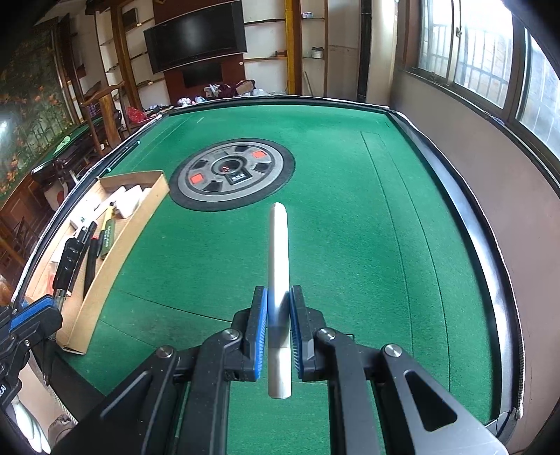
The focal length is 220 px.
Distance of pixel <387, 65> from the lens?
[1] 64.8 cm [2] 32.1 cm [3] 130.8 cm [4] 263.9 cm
[3] 130.8 cm
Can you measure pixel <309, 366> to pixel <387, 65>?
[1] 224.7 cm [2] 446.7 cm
[1] 224.7 cm
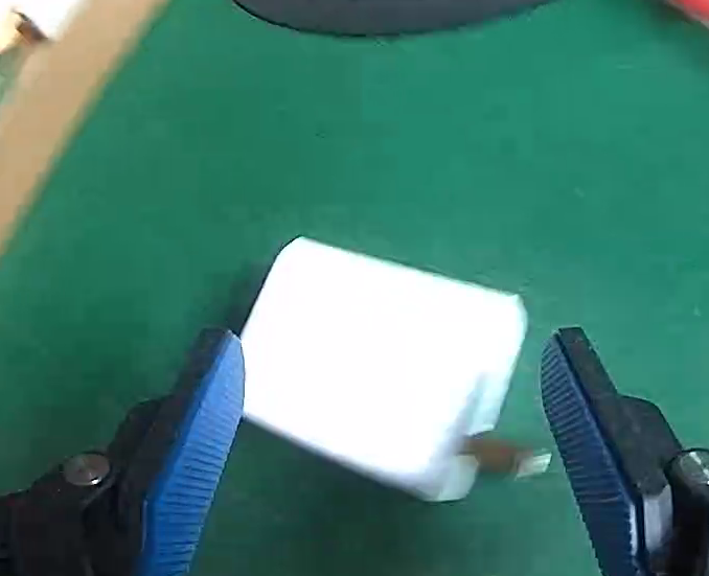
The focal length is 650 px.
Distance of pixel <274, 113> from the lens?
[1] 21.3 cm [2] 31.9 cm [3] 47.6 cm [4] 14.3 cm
[1] 21.3 cm
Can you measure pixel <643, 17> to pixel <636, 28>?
0.6 cm
